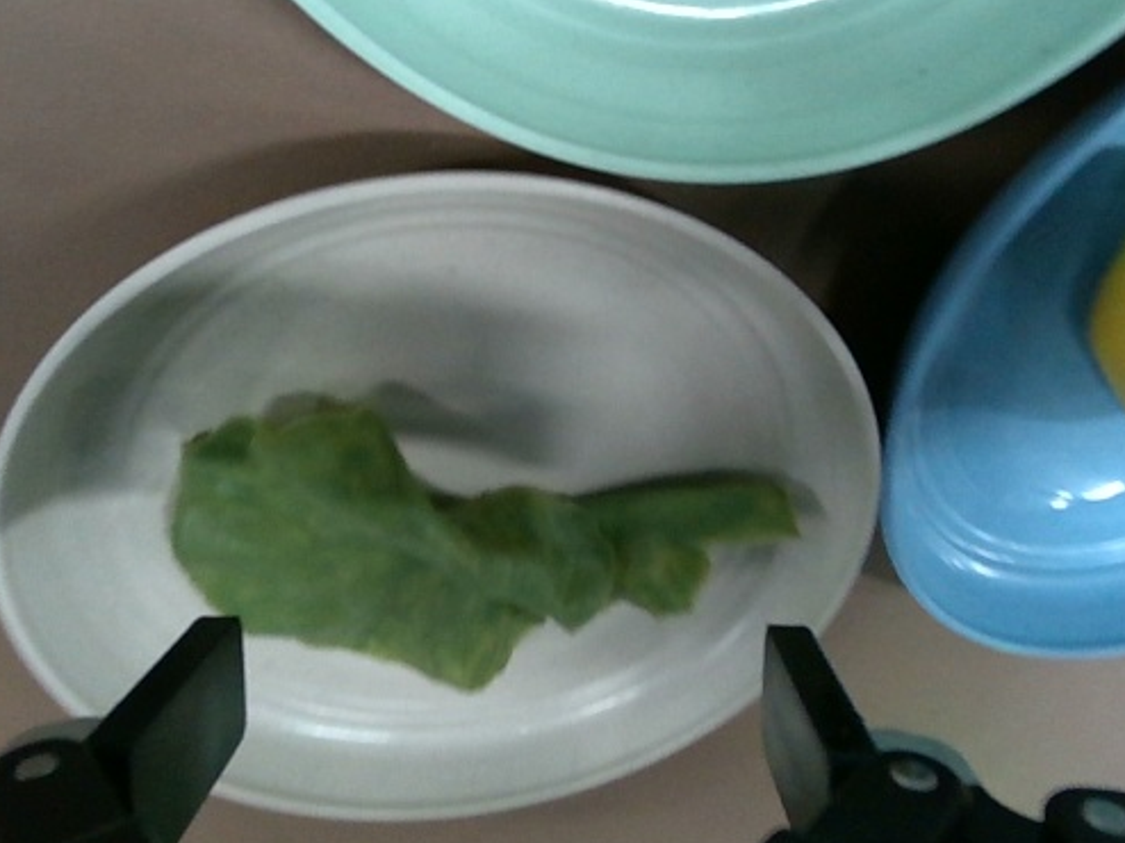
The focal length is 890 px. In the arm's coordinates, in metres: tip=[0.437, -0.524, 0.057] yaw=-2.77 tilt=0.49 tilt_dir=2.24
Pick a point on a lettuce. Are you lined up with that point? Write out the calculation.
Lettuce: at (420, 554)
Spot straight below the gripper: (478, 465)
Error right in the image ≈ -0.016 m
Error up in the image ≈ -0.010 m
Image right, in the arm's axes = (cos(yaw), sin(yaw)) = (cos(-2.77), sin(-2.77)) = (-0.932, -0.363)
Image up, in the arm's axes = (-sin(yaw), cos(yaw)) = (0.363, -0.932)
Move = error right × image right + error up × image up = -0.016 × (-0.932, -0.363) + (-0.010) × (0.363, -0.932) = (0.011, 0.015) m
Target = tip + move = (0.437, -0.524) + (0.011, 0.015) = (0.448, -0.509) m
Length of the move = √(0.011² + 0.015²) = 0.019 m
Lined up (within 0.02 m)? 0.019 < 0.02, so yes
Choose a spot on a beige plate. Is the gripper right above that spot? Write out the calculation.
Beige plate: at (101, 438)
Spot straight below the gripper: (478, 465)
Error right in the image ≈ -0.078 m
Error up in the image ≈ 0.026 m
Image right, in the arm's axes = (cos(yaw), sin(yaw)) = (cos(-2.77), sin(-2.77)) = (-0.932, -0.363)
Image up, in the arm's axes = (-sin(yaw), cos(yaw)) = (0.363, -0.932)
Move = error right × image right + error up × image up = -0.078 × (-0.932, -0.363) + 0.026 × (0.363, -0.932) = (0.082, 0.004) m
Target = tip + move = (0.437, -0.524) + (0.082, 0.004) = (0.519, -0.520) m
Length of the move = √(0.082² + 0.004²) = 0.082 m
Lined up (within 0.02 m)? 0.082 ≥ 0.02, so no
